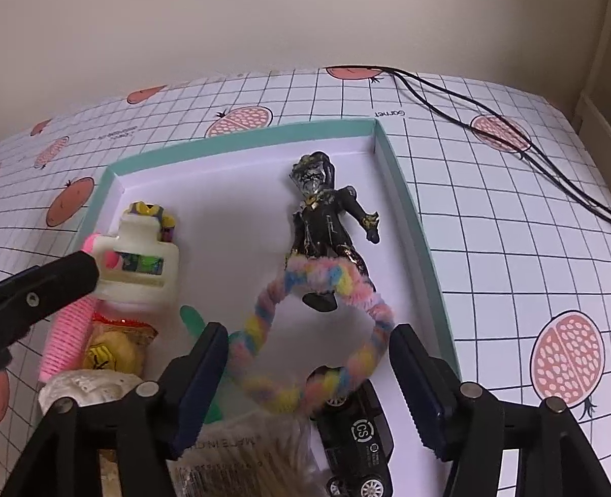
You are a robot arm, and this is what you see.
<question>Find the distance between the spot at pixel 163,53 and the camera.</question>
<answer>About 14.3 inches</answer>
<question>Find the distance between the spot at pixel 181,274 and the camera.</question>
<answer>About 7.6 inches</answer>
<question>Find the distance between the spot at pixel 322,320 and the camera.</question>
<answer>About 6.6 inches</answer>
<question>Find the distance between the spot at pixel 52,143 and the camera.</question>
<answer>About 14.0 inches</answer>
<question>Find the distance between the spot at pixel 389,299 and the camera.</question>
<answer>About 6.7 inches</answer>
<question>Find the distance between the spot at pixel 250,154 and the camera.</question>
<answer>About 9.3 inches</answer>
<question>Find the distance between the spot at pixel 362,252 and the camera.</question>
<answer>About 7.4 inches</answer>
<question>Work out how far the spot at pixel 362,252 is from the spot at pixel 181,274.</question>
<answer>About 4.6 inches</answer>
